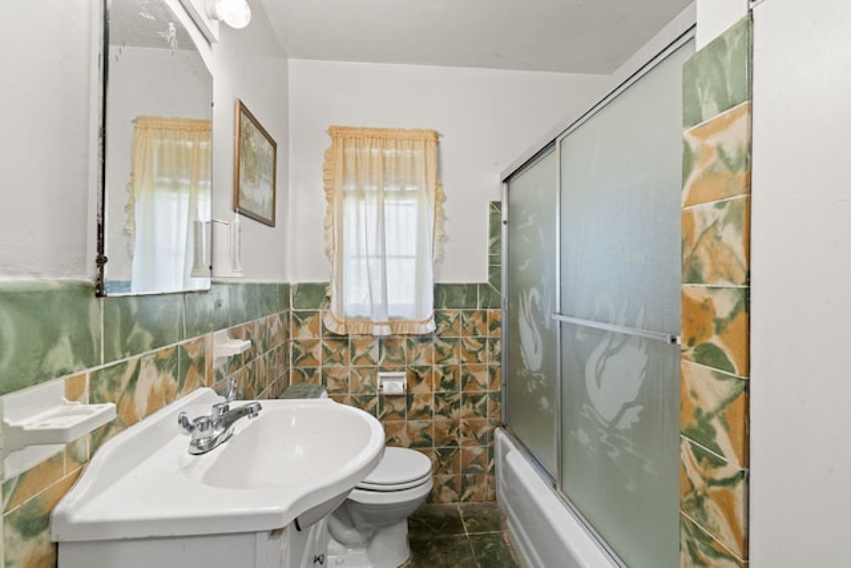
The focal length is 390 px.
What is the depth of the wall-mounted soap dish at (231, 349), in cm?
121.7
